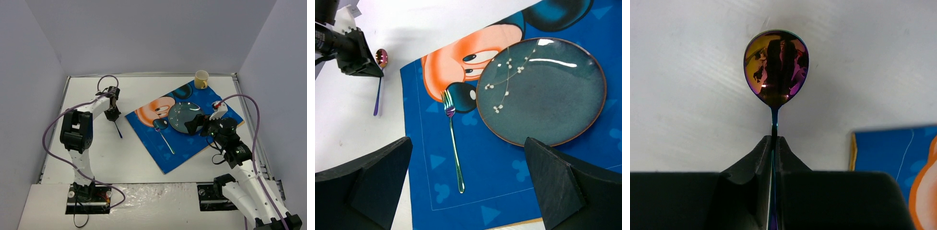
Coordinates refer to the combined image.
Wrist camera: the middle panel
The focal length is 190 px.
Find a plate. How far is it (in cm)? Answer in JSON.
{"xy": [540, 91], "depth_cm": 34.2}
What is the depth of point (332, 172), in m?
0.077
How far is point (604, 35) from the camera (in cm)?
33.9
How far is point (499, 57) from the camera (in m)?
0.379
